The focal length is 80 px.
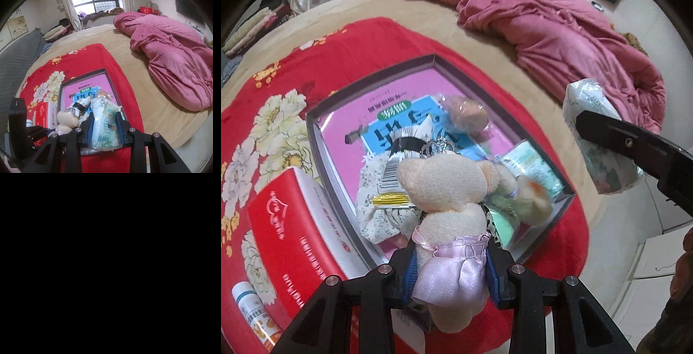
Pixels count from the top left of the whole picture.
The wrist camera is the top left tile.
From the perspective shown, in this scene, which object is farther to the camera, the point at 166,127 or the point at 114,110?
the point at 166,127

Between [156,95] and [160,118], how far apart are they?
0.089m

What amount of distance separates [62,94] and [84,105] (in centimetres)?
15.3

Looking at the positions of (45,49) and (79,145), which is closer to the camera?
(79,145)

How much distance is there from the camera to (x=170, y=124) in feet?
0.651

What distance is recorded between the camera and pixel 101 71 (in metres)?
0.353

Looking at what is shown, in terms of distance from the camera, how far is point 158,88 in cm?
27.9

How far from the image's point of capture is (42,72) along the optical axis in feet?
1.707

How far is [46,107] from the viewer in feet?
0.727

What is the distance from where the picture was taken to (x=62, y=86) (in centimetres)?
34.8

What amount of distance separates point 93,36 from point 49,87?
737 mm

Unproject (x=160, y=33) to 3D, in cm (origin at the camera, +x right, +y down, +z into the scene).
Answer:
(35.0, -37.8, 32.4)

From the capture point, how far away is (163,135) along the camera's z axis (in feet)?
0.615

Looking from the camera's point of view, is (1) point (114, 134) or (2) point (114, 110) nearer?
(1) point (114, 134)

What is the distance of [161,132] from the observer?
194mm

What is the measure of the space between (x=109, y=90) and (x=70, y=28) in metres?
2.304

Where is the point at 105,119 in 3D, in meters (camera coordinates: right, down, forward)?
(-0.001, 0.034, 0.101)

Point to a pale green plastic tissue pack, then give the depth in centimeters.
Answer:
(105,119), 10.0 centimeters
